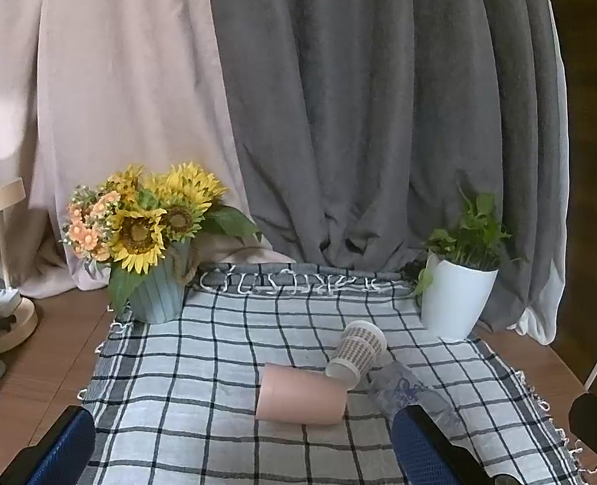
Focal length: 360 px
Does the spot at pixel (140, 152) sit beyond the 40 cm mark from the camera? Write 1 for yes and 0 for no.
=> 1
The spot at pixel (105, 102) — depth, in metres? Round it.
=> 0.57 m.
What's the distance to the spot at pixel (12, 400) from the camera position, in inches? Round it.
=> 15 in.
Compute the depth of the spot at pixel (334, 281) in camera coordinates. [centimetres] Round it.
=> 77 cm.
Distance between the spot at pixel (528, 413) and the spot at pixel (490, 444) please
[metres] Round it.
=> 0.12 m.
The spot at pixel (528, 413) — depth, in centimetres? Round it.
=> 45 cm.
